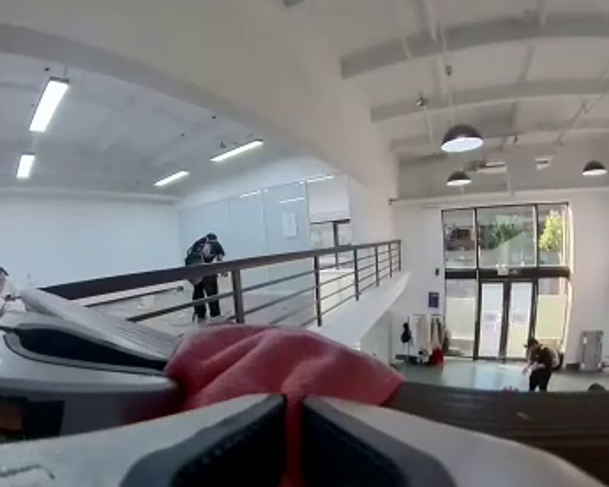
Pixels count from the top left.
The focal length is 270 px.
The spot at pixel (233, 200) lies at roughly 19.5 ft from the camera.
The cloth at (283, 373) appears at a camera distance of 0.4 ft.
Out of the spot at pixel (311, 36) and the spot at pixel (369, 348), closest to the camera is the spot at pixel (311, 36).
